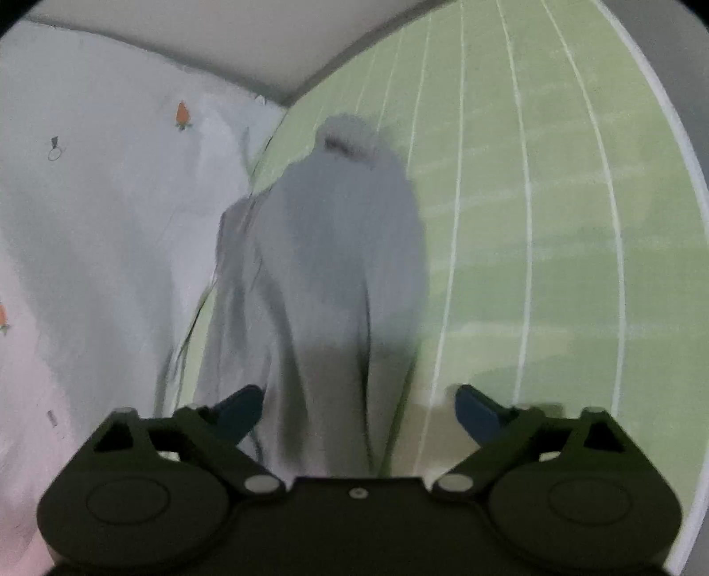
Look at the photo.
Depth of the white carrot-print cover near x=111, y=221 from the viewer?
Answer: 44.9 centimeters.
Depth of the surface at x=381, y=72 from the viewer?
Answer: 34.0 centimeters.
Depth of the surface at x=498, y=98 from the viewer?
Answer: 19.4 centimeters.
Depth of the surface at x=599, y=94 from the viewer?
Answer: 13.5 centimeters.
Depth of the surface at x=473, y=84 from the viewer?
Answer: 21.5 centimeters.
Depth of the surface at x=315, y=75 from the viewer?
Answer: 48.4 centimeters.
